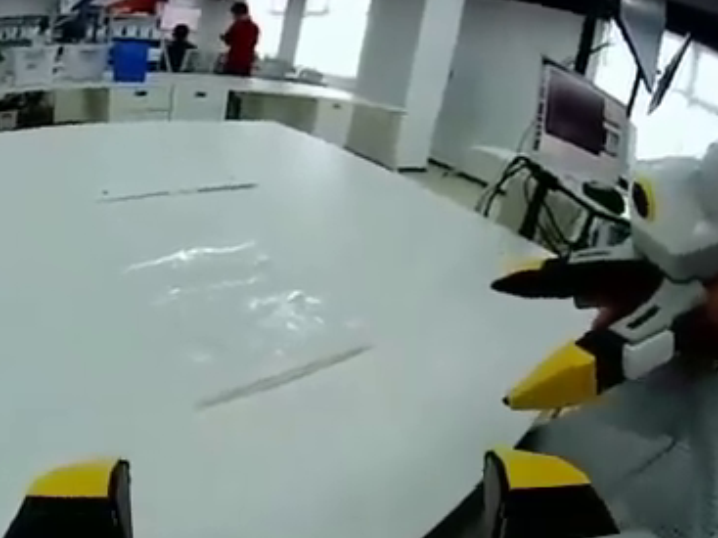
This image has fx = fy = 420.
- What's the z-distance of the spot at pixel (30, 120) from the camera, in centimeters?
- 330.9 centimeters.
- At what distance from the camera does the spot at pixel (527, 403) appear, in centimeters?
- 19.6 centimeters.
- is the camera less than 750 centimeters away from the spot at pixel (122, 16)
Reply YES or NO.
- YES.
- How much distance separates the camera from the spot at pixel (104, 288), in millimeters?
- 345 millimeters.
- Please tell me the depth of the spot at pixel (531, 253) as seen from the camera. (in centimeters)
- 75.6 centimeters.
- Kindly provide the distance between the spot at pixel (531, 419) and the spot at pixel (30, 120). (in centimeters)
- 511.5 centimeters.
